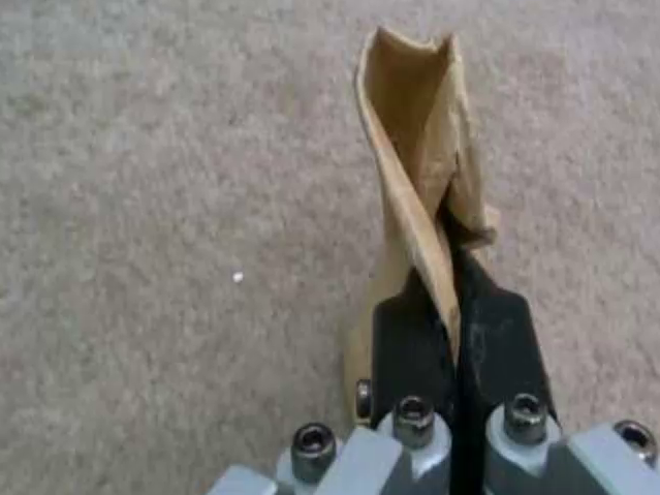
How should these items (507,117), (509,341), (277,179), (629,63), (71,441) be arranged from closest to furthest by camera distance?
(509,341), (71,441), (277,179), (507,117), (629,63)

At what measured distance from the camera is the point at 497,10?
269 mm

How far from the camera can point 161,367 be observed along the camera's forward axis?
0.13 metres

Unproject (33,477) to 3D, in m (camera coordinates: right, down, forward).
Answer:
(-0.063, 0.038, 0.115)

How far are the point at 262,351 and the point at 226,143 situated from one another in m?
0.06

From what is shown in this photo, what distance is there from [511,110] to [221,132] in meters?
0.13

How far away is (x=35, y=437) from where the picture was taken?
0.12 metres

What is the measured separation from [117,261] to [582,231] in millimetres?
163

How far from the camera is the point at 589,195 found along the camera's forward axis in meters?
0.20

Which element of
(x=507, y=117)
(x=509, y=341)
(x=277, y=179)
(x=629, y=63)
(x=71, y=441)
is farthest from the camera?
(x=629, y=63)

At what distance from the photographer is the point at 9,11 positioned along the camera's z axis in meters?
0.19

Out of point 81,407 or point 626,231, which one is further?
point 626,231

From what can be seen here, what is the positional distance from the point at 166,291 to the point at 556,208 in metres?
0.14

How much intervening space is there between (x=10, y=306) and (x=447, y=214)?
0.357ft

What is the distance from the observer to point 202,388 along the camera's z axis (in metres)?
0.13

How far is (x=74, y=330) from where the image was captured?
0.13 metres

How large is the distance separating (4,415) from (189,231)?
57mm

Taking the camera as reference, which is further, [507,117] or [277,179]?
[507,117]

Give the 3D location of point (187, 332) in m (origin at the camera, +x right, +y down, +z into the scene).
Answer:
(-0.037, 0.017, 0.138)

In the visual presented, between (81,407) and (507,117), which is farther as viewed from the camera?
(507,117)

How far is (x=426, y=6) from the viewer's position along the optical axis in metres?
0.25

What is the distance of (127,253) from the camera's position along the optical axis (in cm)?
14.8

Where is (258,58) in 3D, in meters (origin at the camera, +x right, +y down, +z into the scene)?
(-0.027, -0.055, 0.205)
